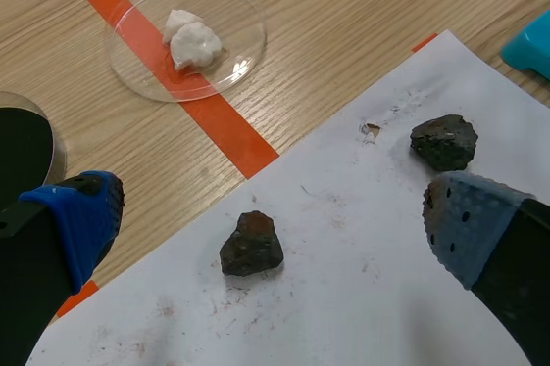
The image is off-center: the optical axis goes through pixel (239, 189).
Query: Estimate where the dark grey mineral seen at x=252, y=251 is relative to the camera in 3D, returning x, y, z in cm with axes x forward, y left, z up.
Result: (14.6, -0.5, -2.3)
